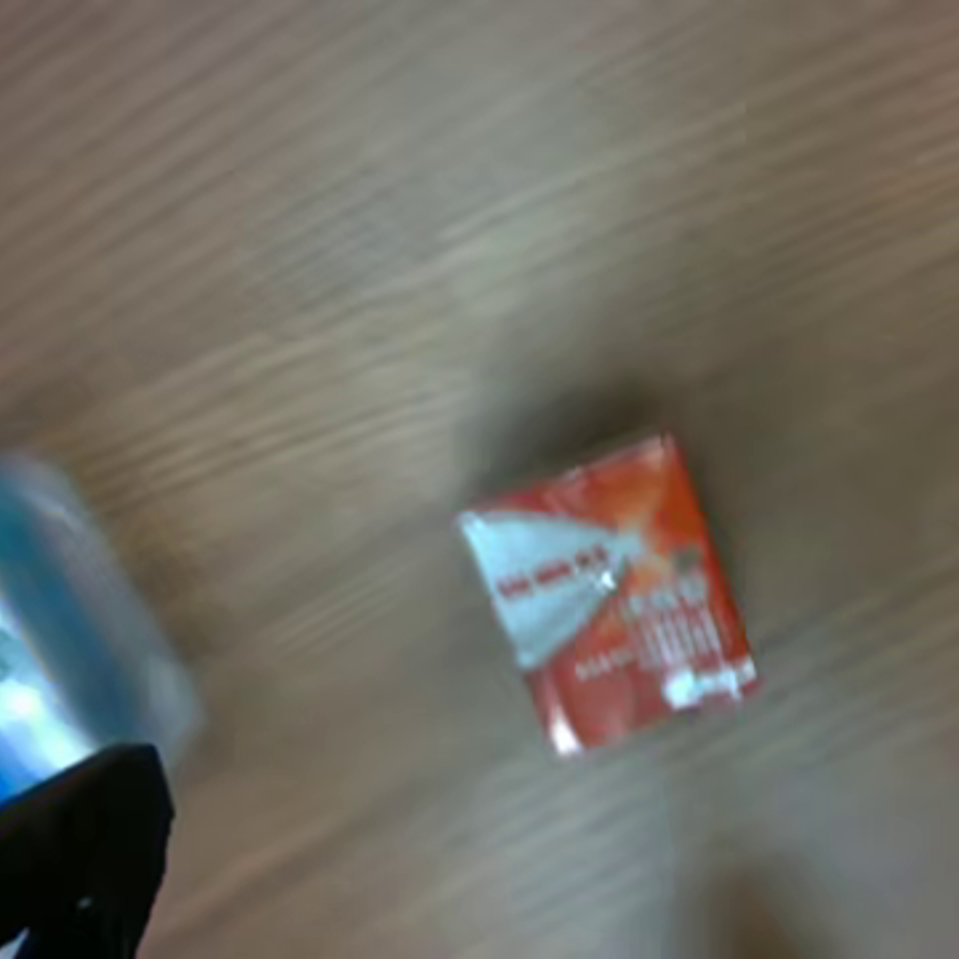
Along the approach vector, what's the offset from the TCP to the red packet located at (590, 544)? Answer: Approx. 16.3 centimeters.
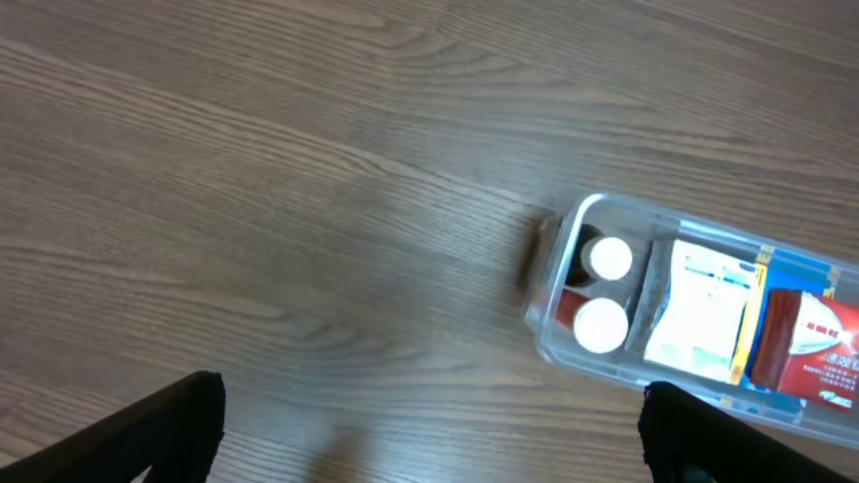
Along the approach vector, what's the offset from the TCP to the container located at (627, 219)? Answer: Approx. 31.6 centimeters.
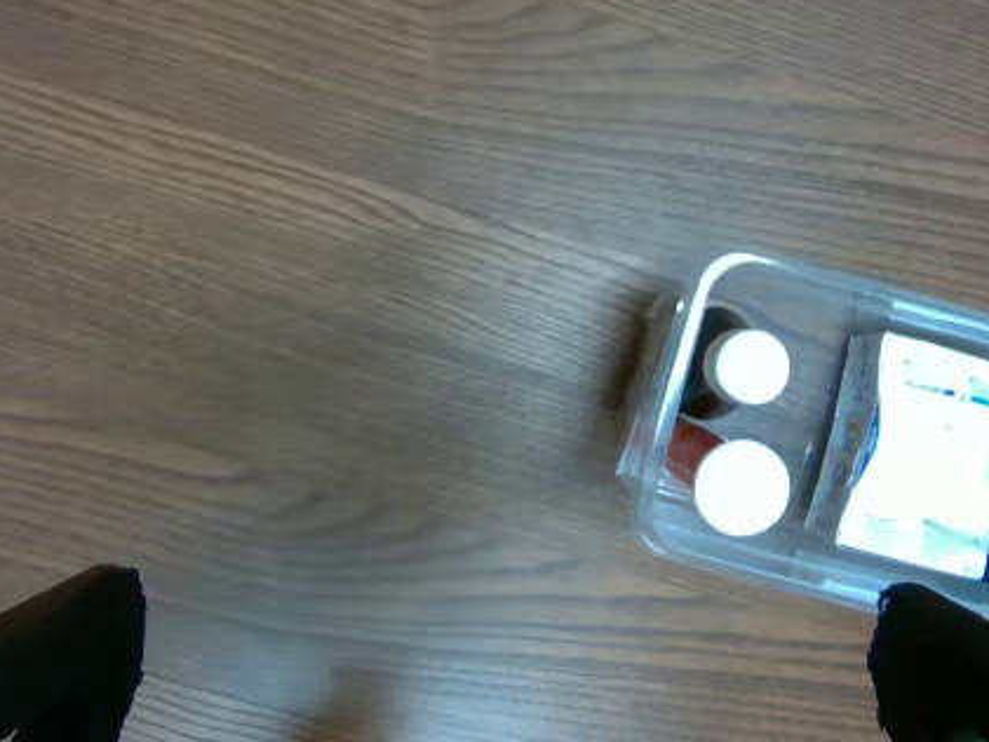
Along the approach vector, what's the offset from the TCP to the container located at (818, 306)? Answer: Approx. 31.5 centimeters.
